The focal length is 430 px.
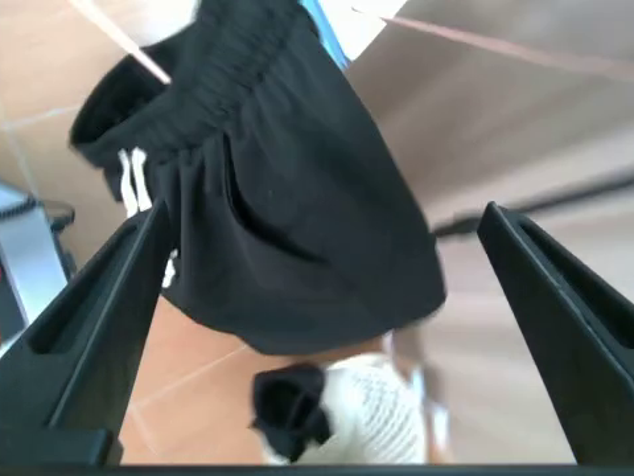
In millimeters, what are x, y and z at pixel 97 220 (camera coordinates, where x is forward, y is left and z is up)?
(1092, 590, 48)

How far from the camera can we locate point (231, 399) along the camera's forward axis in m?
1.18

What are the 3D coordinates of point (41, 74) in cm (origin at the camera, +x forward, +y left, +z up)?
(108.0, 74.2, 44.0)

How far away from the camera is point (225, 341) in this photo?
1191 millimetres

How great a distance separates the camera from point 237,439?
3.847 ft

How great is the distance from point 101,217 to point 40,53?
47.5cm

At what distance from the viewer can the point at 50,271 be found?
839mm

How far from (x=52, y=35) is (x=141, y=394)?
39.80 inches

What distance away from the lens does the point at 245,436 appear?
3.878 ft

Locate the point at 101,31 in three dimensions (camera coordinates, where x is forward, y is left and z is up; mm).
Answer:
(1160, 619, 592)

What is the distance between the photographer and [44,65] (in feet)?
3.56

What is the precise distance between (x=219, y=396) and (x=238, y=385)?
0.06 meters

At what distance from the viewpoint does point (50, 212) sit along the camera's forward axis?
0.91 meters

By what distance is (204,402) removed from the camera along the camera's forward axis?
115.0 centimetres

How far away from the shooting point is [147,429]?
108.9cm
